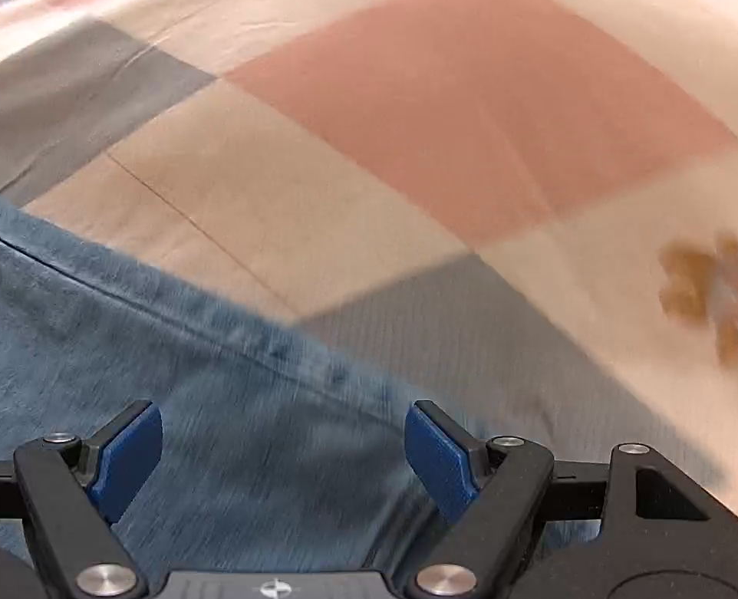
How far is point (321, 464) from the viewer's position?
17.8cm

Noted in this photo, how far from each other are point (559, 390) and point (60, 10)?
33.3 cm

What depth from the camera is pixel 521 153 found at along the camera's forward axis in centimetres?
21.1

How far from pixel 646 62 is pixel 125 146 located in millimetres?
232

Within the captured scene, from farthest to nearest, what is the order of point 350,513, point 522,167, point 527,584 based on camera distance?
point 522,167 → point 350,513 → point 527,584

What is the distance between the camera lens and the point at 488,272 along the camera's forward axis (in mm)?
201

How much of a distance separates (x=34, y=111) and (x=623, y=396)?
11.59 inches

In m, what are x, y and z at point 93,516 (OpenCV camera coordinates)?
(-0.036, 0.030, 0.068)

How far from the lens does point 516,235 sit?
20.4cm

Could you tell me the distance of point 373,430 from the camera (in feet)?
0.59

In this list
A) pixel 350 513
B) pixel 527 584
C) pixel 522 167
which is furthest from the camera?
pixel 522 167

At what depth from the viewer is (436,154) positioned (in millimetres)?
214

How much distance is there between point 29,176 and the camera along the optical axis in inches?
9.18

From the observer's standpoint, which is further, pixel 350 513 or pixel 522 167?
pixel 522 167

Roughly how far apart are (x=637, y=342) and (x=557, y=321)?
0.104 ft

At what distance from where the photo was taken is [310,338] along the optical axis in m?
0.19

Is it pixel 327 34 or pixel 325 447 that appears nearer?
pixel 325 447

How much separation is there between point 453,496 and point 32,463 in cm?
7.5

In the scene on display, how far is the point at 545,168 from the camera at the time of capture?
209mm

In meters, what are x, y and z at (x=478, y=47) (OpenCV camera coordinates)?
(0.048, -0.104, 0.221)

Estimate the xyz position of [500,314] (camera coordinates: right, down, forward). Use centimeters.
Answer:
(4.6, 0.5, 19.7)

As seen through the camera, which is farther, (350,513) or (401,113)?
(401,113)

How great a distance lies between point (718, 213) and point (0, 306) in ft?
0.99
